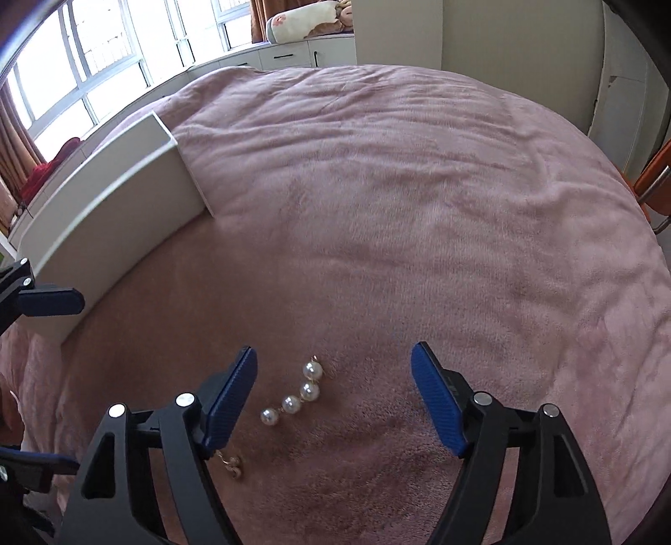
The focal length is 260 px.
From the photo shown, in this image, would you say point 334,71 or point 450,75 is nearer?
point 450,75

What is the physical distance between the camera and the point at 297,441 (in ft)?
0.444

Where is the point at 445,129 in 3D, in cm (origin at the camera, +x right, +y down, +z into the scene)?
(14.5, -19.8, 27.7)

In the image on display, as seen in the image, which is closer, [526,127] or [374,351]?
[374,351]

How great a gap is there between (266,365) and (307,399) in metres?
0.037

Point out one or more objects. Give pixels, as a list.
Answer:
- pearl strand (298, 398)

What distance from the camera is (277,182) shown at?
0.832 feet

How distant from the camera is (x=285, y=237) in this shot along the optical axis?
213 mm

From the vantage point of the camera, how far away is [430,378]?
95 mm

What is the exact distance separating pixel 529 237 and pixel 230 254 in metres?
0.265

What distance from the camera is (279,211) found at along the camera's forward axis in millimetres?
230

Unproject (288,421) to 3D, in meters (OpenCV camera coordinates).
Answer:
(-0.030, 0.089, 0.142)

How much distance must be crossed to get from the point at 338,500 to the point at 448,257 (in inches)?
7.18

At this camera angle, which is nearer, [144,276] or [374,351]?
[374,351]

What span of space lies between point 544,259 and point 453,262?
3.58 inches

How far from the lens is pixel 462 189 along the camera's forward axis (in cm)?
21.4

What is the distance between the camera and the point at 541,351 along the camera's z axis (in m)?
0.132

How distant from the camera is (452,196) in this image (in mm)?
210
